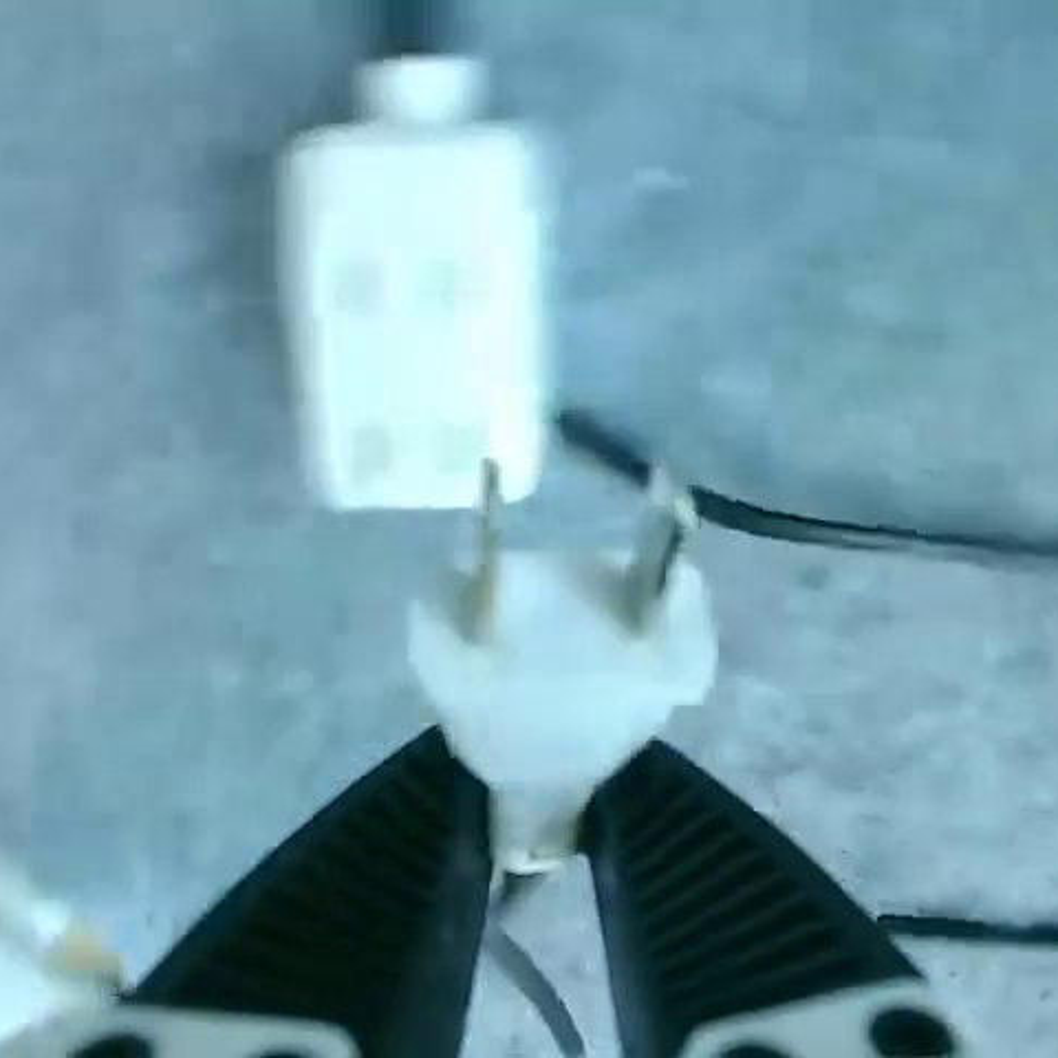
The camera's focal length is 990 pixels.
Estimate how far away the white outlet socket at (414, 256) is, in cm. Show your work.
True size ≈ 5.7 cm
Edges: (414, 56), (414, 508)
Apparent size = 508 - 56 = 452 px
Distance from the camera = focal length * true size / apparent size = 990 * 5.7 / 452 = 12.5 cm
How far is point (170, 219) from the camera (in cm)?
14.2
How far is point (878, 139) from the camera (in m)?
0.128
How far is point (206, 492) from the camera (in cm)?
16.3
